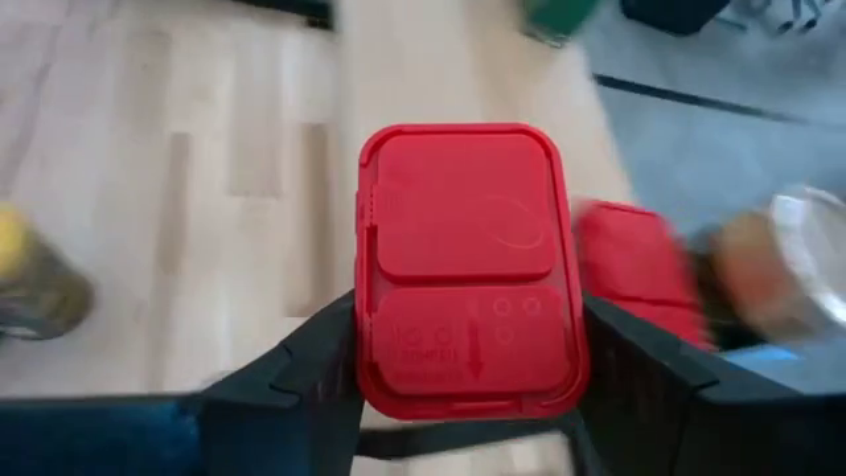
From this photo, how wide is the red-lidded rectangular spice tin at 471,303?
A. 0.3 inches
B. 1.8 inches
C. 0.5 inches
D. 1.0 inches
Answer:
B
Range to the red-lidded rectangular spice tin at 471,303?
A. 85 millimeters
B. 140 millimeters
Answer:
A
